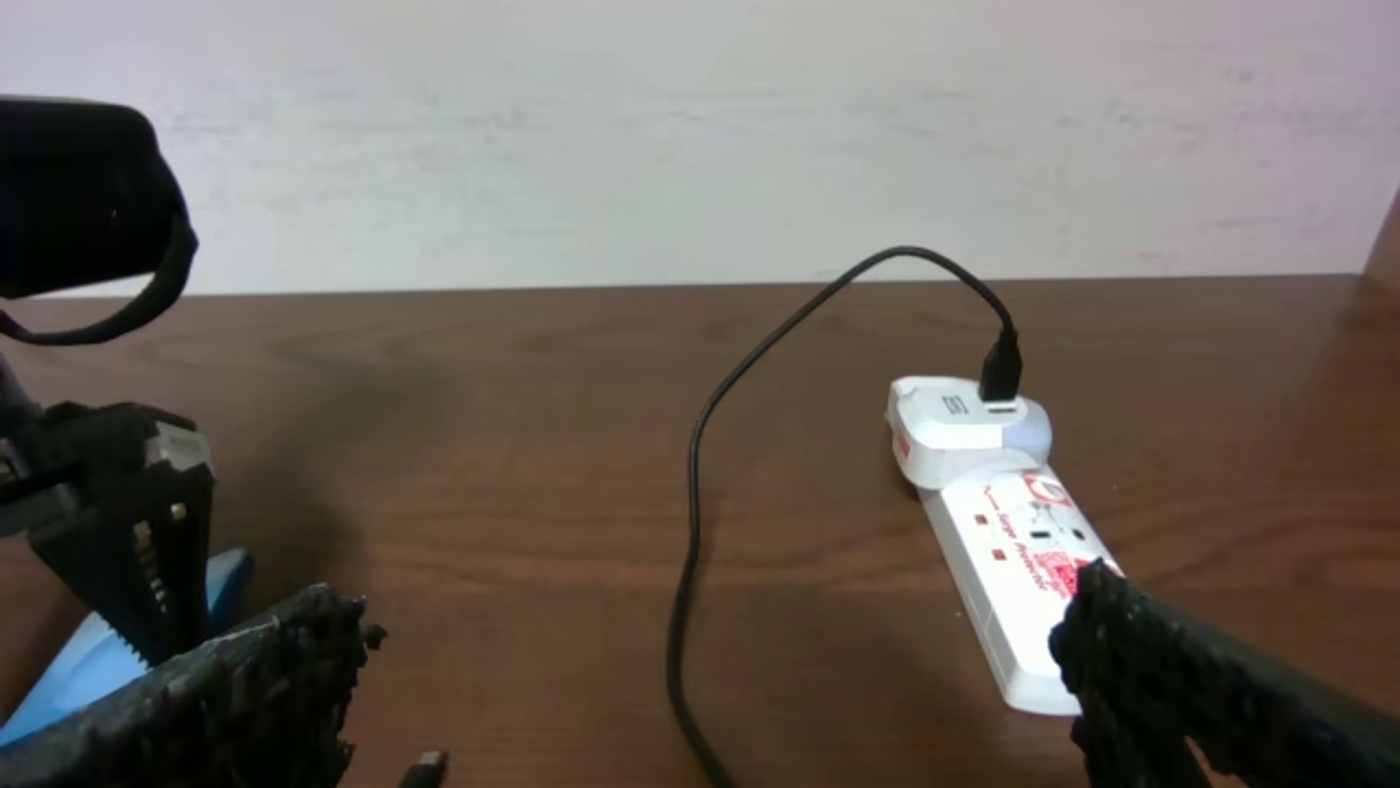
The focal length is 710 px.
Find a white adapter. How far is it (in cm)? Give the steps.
Position in the image: (1018, 539)
Edges: (948, 564), (1074, 507)
Size in the image = √((1074 − 948)² + (564 − 507)²) = 138 px
Real size ≈ 6.2 cm
Distance from the camera = focal length × real size ÷ size in the image = 710 × 6.2 ÷ 138 = 31.9 cm
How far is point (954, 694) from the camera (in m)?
0.268
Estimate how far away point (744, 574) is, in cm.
32.7
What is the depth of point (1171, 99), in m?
0.528
